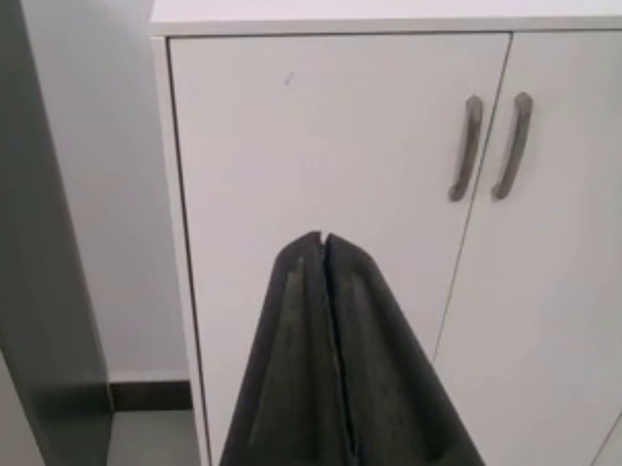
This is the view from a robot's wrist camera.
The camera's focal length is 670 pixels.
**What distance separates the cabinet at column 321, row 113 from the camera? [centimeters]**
Roughly 53.8 cm.

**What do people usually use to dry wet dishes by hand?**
A dish towel

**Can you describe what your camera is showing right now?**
A white cabinet with two curved metal handles fills most of the view, next to a pale wall with a dark baseboard. My dark gripper fingers are closed together in front of it, and a dark grey vertical surface stands at the left edge.

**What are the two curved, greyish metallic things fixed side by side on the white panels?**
They are door handles.

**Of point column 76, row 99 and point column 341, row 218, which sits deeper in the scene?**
Point column 76, row 99.

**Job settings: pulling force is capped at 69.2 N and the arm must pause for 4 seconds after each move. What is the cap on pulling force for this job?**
69.2 N

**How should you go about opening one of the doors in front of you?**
I should grip its handle firmly and pull gently, letting the door swing along its hinge arc.

